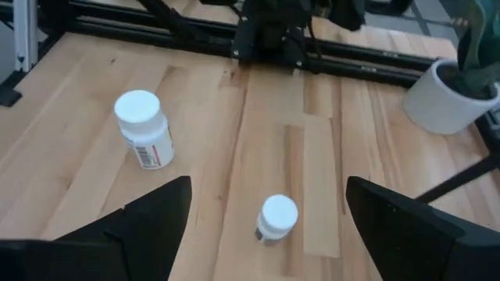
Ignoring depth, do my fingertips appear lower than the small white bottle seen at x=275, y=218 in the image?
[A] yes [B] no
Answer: B
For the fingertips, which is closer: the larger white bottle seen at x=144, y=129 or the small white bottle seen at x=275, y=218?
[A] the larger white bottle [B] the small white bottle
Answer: B
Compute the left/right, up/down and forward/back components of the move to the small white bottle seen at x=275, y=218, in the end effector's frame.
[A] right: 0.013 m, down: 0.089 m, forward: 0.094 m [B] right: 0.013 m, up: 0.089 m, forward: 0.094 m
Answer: A
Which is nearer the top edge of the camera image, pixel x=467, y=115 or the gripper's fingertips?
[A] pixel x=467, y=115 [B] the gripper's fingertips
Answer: A
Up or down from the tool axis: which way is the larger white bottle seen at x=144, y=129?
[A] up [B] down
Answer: B
